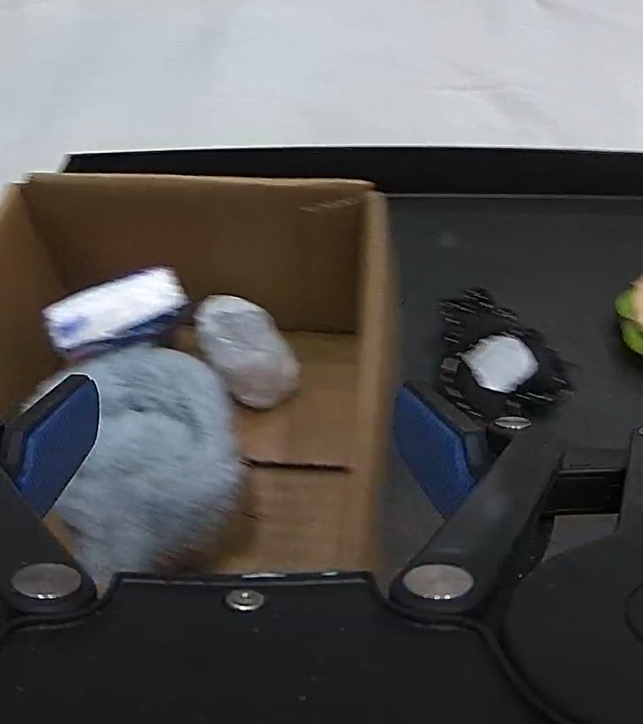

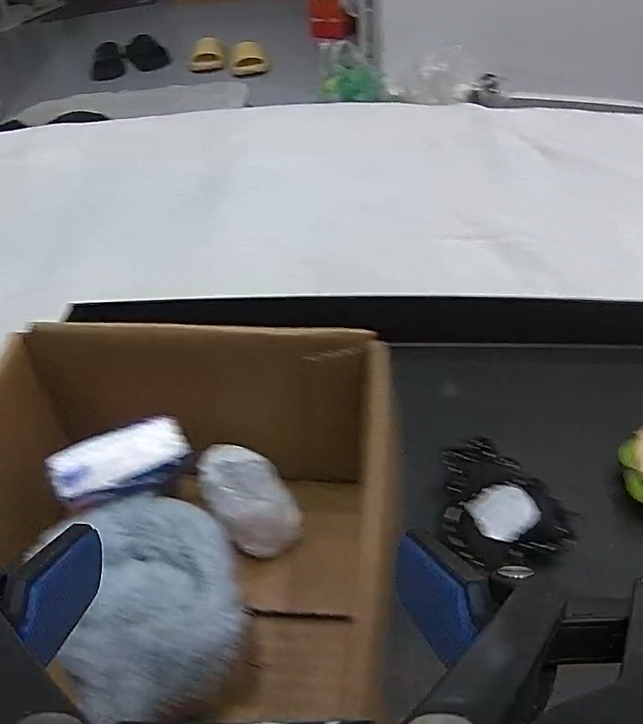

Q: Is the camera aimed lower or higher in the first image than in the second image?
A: Lower
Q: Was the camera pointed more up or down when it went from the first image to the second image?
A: Up
